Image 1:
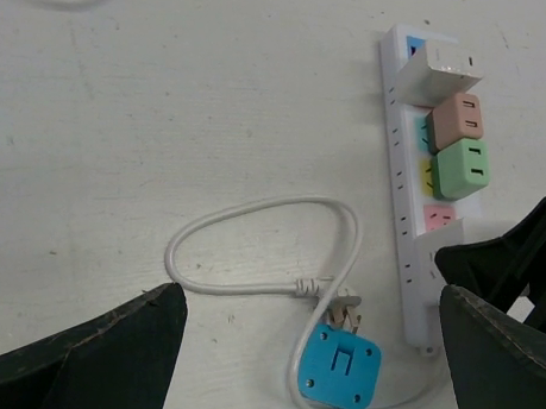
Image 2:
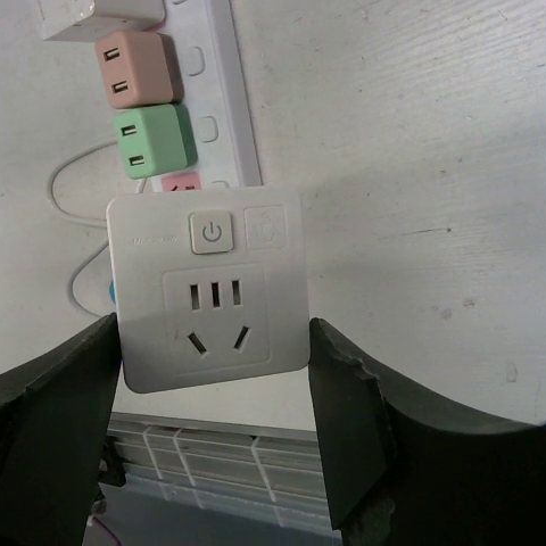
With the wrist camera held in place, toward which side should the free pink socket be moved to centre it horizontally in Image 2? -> right
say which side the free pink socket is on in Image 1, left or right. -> right
